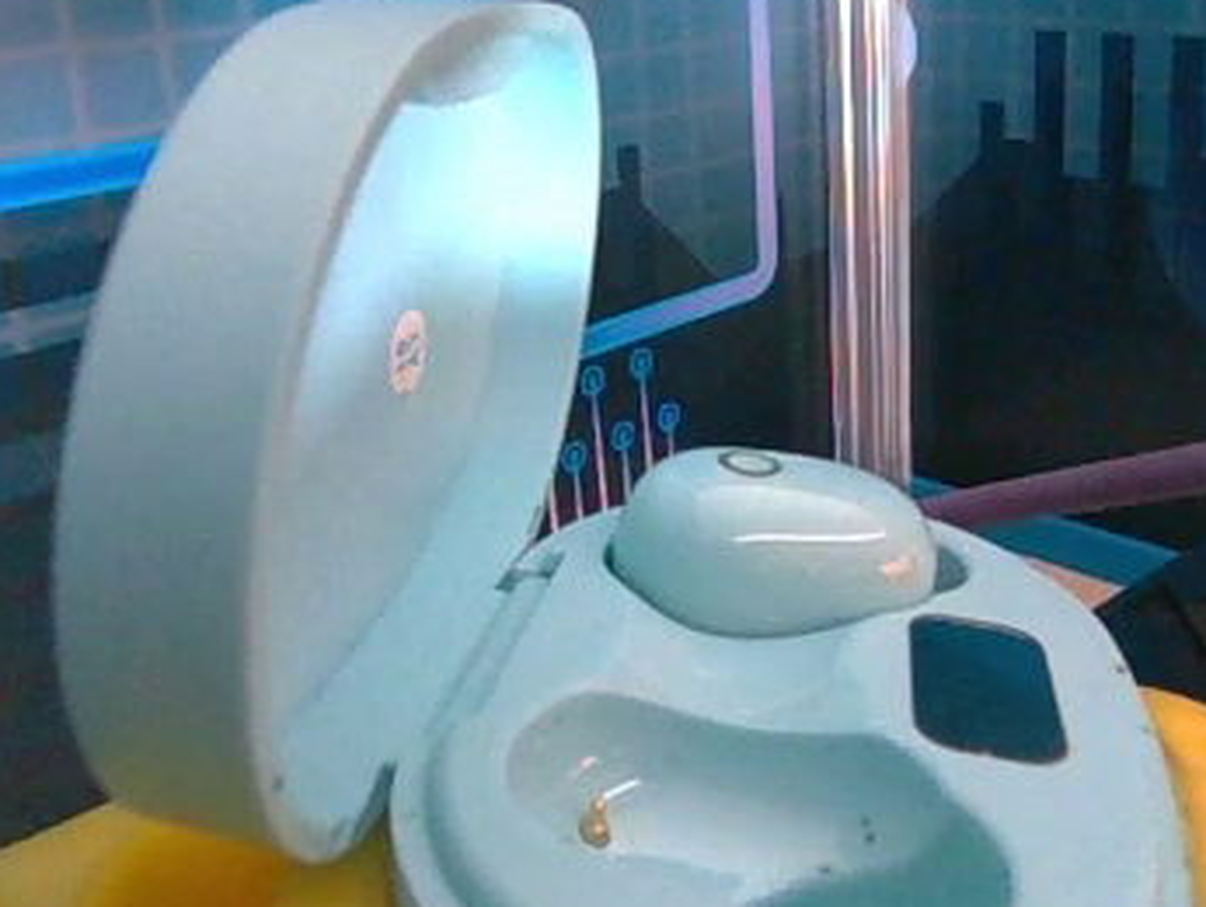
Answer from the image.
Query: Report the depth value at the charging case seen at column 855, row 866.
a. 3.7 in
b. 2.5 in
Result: b. 2.5 in
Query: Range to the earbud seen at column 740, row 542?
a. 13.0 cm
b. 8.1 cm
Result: b. 8.1 cm
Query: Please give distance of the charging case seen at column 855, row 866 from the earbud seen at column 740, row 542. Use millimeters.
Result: 22 mm
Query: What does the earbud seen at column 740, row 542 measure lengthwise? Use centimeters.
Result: 2.0 cm
